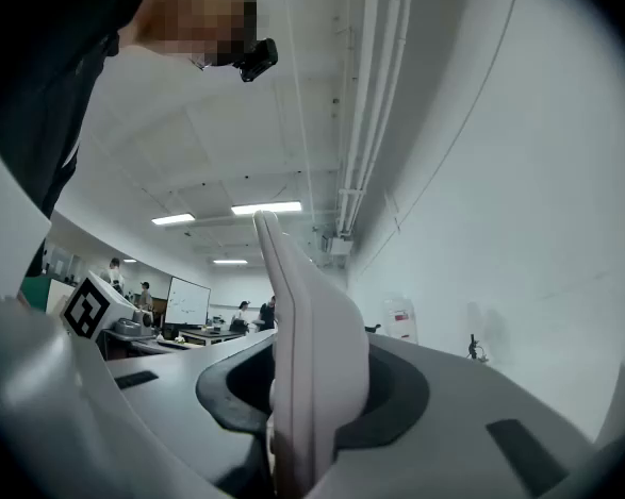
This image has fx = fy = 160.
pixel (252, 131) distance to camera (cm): 215.3
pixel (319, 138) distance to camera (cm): 230.5
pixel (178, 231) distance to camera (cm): 434.0
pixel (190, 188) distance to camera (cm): 302.2
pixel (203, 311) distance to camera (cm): 317.6
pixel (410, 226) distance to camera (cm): 154.3
